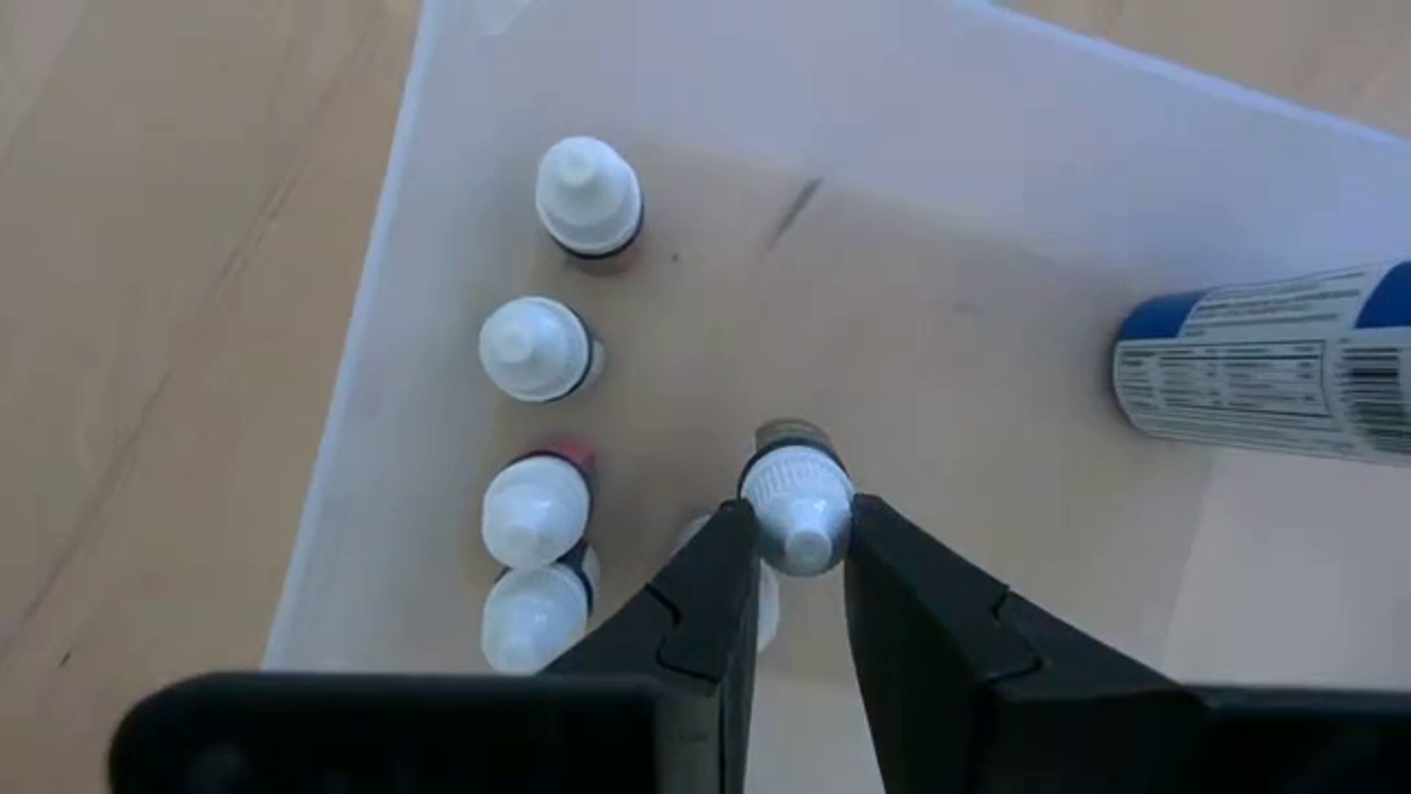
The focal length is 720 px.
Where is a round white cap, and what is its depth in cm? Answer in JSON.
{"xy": [536, 342], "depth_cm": 11.2}
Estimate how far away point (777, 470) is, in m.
0.108
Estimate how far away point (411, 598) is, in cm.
15.3
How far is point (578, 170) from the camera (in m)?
0.110
